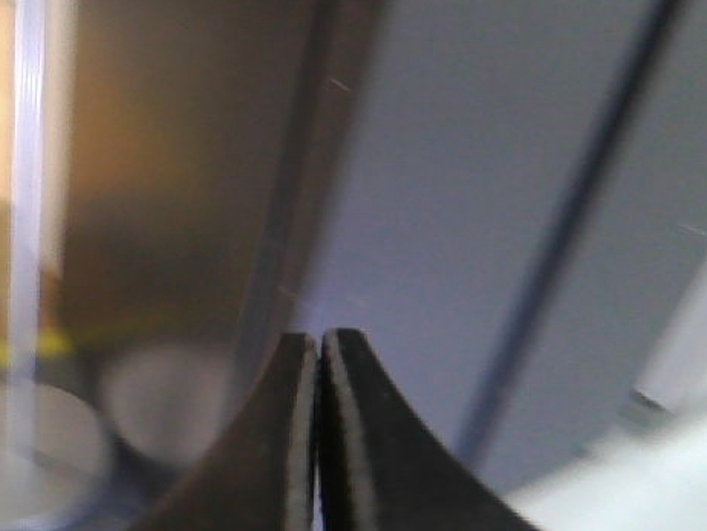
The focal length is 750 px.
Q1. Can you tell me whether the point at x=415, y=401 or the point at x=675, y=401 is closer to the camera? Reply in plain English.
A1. Pretty sure it's the point at x=415, y=401.

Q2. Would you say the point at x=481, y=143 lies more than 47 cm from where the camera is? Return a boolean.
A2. True

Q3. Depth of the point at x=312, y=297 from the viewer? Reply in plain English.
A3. 74.3 cm from the camera.

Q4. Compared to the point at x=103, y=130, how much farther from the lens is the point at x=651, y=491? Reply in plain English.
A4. Roughly 43.2 cm farther from the camera.

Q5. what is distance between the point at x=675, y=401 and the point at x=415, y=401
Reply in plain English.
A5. Straight line: 88.8 cm.

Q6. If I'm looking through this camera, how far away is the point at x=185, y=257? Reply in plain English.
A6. 94.5 cm from the camera.

